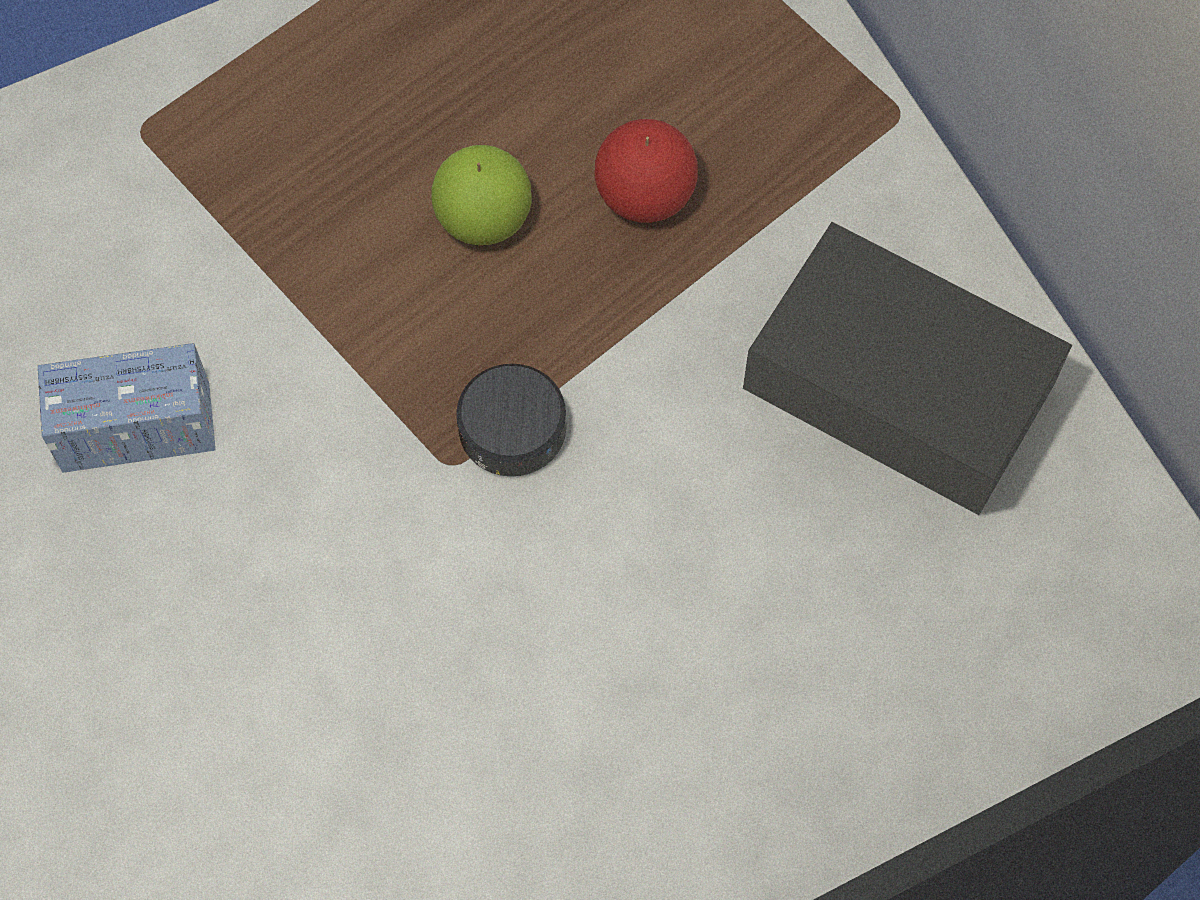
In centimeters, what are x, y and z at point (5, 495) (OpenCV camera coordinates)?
(-46.3, 3.5, 164.0)

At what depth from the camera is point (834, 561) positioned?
161.8 centimetres

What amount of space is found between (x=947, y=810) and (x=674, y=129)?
1.904 feet

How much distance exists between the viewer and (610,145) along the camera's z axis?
1.69 meters

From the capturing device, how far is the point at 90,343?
1.70 meters

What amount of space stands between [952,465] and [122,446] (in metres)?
0.64

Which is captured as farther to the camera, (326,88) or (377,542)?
(326,88)

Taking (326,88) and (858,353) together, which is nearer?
(858,353)

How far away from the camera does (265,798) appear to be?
154.1 centimetres

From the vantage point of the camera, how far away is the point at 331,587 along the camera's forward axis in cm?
160.9

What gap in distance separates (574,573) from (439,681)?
13.3 cm

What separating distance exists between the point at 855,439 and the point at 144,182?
2.061ft

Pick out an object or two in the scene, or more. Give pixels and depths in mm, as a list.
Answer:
- box (904,366): 1610 mm

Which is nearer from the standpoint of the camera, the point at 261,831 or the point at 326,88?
the point at 261,831

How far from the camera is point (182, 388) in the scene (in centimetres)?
160.0

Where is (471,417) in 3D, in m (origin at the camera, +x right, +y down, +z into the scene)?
(-0.099, -0.025, 1.628)

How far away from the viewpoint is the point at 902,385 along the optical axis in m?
1.60

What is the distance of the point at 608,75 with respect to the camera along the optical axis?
180.0 cm
